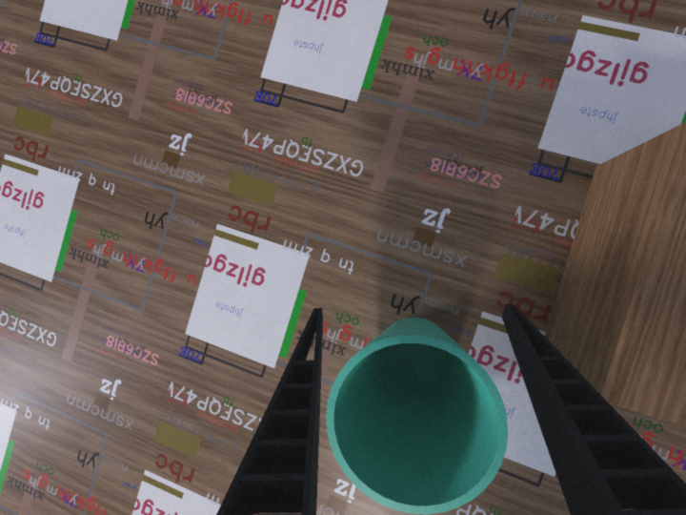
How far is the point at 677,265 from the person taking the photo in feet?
0.510

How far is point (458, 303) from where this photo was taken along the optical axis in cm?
25.1

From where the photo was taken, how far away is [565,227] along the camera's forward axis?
23.9 cm

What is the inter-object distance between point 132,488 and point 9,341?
0.147 m

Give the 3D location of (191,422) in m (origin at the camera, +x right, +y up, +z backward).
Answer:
(-0.106, -0.115, -0.283)

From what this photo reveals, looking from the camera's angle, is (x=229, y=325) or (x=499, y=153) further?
(x=229, y=325)

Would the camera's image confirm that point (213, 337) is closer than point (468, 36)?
No

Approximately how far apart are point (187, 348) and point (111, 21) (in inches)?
9.48

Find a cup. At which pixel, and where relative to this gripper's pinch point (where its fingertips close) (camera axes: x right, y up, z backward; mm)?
(416, 421), offset (13, -65, -62)

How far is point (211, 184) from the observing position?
280mm

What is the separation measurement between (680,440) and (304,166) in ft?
0.897

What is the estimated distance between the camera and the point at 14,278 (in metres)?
0.309

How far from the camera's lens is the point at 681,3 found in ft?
0.749

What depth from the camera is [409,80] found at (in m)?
0.255

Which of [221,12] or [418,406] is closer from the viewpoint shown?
[418,406]

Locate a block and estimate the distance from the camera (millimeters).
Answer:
(631, 281), 163 millimeters

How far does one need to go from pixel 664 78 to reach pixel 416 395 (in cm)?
22.9

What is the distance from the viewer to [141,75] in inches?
11.37

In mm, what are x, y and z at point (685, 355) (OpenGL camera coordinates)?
(131, -37, -155)
